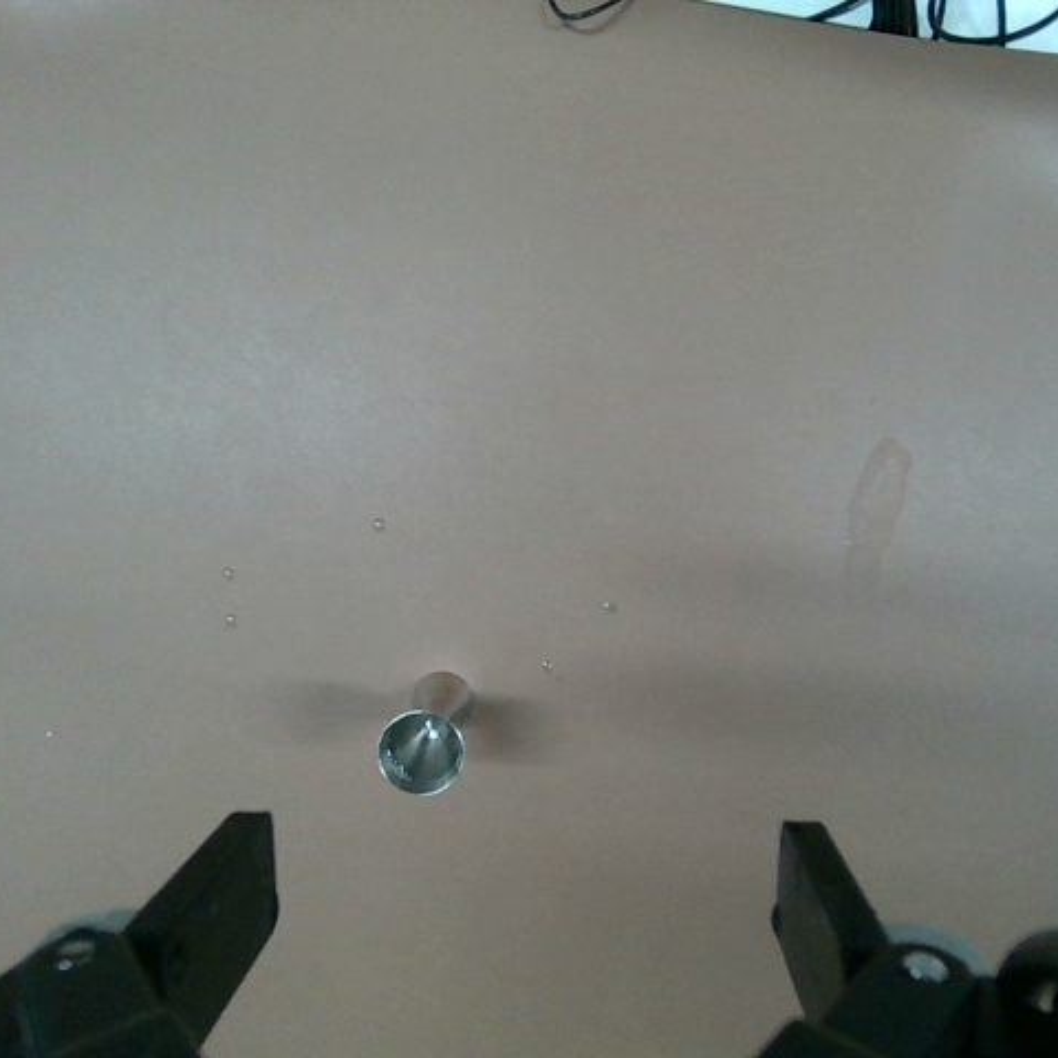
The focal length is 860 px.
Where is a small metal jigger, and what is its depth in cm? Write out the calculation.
Location: (424, 743)
Edges: (389, 725), (463, 739)
Span in pixels = sqrt((463 - 389)**2 + (739 - 725)**2) = 75 px
Actual span ~ 4.4 cm
Depth = focal length * actual span / span in pixels = 860 * 4.4 / 75 = 50.5 cm
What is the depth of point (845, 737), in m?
0.61
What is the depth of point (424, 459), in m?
0.57
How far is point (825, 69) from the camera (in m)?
0.57
